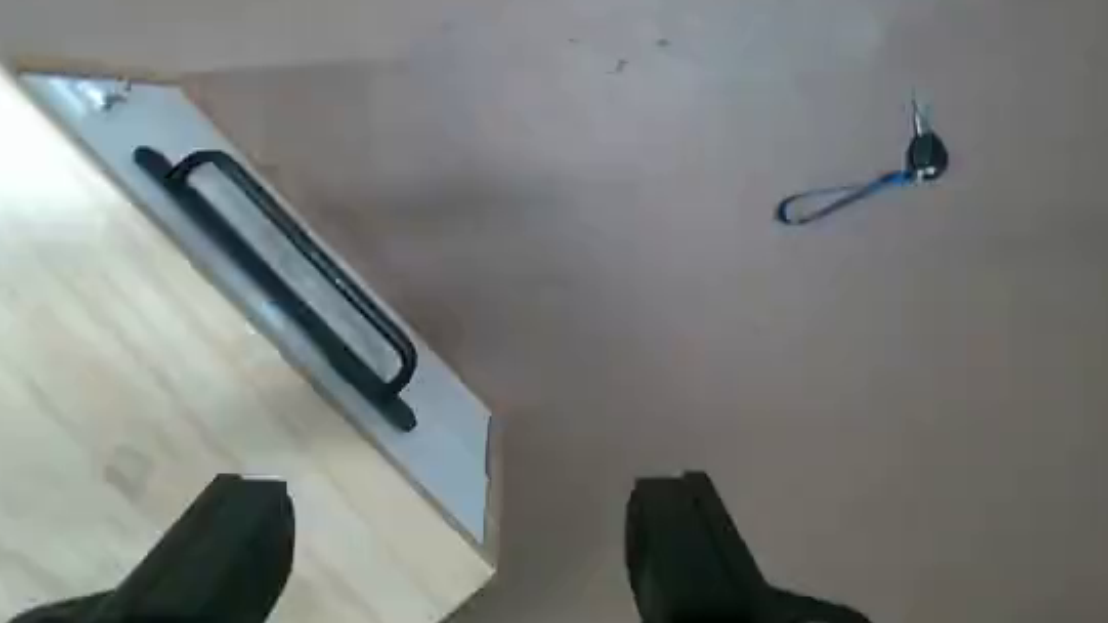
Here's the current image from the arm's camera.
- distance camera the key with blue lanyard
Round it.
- about 57 centimetres
